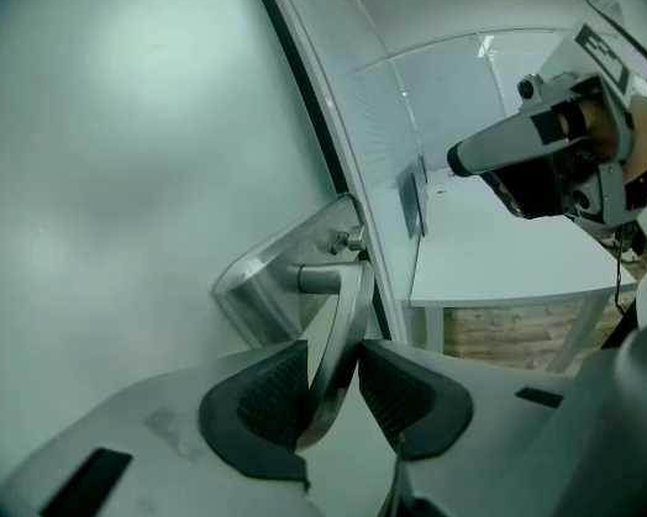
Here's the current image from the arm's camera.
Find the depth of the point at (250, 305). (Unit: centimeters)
12 centimeters.
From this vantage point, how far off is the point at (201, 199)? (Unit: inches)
4 inches.
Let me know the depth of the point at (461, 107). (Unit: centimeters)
152 centimeters.
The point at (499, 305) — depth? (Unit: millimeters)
309 millimeters.
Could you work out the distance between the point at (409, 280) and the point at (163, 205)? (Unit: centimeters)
51 centimeters.
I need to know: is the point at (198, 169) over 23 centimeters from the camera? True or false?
False.
